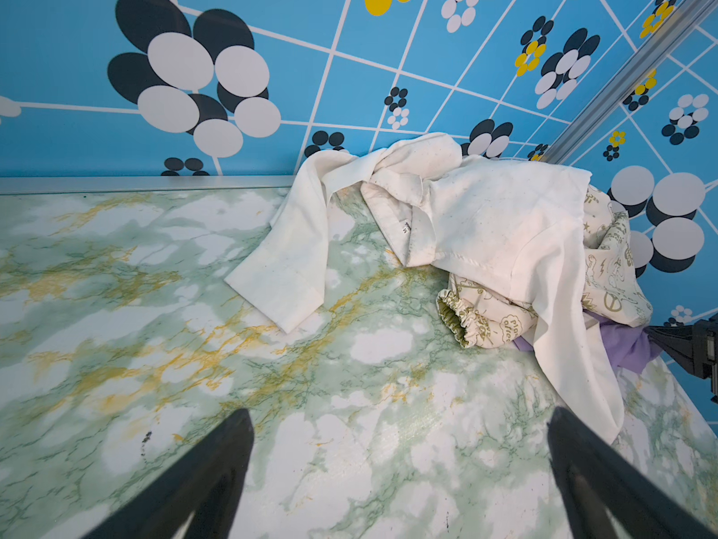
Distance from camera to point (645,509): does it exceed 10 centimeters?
No.
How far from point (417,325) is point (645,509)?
Approximately 35.4 centimeters.
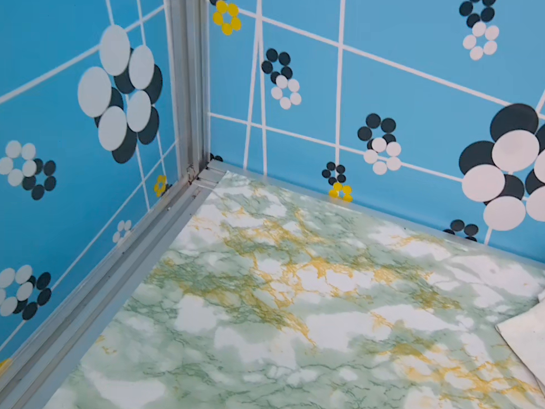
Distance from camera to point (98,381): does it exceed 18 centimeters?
Yes.
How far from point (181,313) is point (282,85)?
Approximately 31.4 centimeters.
